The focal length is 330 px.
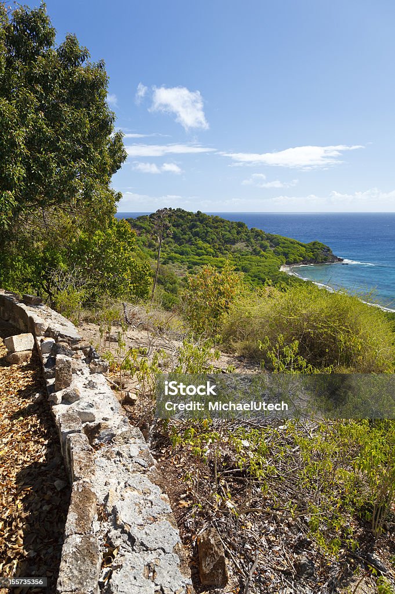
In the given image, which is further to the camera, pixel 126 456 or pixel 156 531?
pixel 126 456

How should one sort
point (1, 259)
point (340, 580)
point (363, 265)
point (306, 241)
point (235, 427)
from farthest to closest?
point (306, 241), point (363, 265), point (1, 259), point (235, 427), point (340, 580)

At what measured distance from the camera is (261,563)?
2170 mm

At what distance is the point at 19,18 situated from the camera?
628cm

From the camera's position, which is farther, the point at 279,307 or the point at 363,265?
the point at 363,265

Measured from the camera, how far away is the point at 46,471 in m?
2.37

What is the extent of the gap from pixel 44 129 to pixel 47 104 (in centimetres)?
82

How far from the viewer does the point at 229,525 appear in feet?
7.59

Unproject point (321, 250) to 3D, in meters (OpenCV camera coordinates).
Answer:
(16.24, -6.06, 42.75)

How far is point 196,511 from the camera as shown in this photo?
7.75 feet

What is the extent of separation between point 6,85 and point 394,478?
7.60m

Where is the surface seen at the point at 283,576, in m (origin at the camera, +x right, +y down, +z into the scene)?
(0.57, 1.83, 2.13)

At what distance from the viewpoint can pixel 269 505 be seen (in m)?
2.57

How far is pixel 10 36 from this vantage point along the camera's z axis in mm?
6168

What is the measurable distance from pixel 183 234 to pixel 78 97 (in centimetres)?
2498

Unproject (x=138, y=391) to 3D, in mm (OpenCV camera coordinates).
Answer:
(-638, 1032, 3539)

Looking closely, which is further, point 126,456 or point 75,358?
point 75,358

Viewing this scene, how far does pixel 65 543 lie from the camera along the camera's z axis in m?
1.57

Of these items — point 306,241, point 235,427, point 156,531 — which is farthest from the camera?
point 306,241

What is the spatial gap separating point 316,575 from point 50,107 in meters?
7.71

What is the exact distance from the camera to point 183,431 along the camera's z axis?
3.05 meters

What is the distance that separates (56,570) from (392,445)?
300 centimetres

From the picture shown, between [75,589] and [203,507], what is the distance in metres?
1.20
